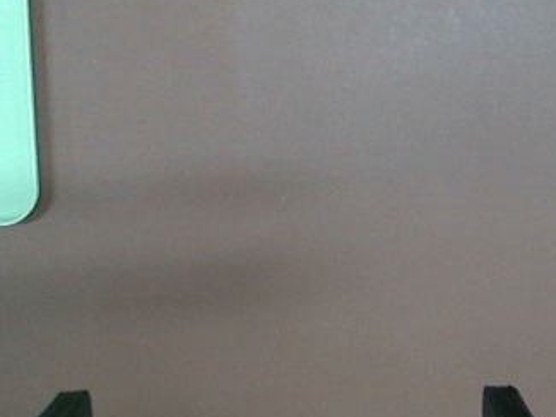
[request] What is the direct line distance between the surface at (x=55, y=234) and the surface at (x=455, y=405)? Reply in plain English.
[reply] The distance of the surface at (x=55, y=234) from the surface at (x=455, y=405) is about 41.6cm.
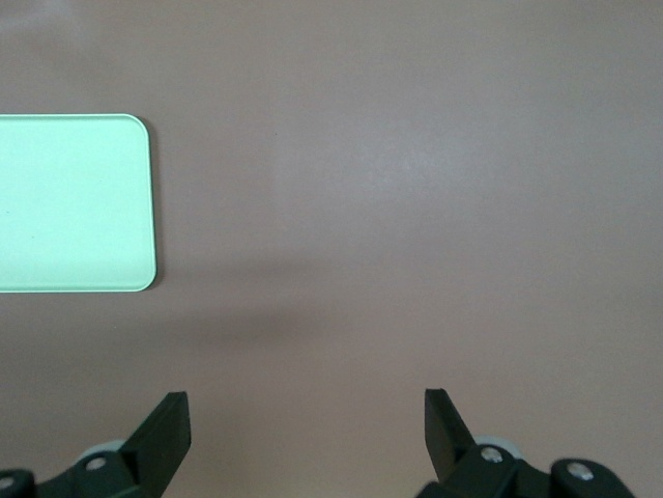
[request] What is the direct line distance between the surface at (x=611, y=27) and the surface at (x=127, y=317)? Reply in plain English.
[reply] The distance of the surface at (x=611, y=27) from the surface at (x=127, y=317) is about 84.5cm.
